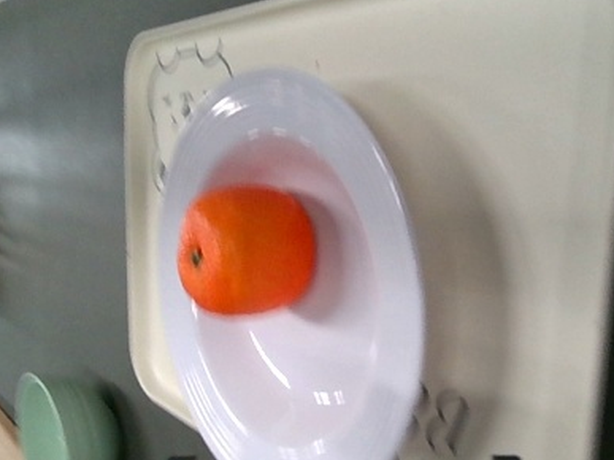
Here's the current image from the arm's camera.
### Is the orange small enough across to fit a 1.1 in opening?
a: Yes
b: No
b: No

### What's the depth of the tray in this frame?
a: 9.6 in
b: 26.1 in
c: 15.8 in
a: 9.6 in

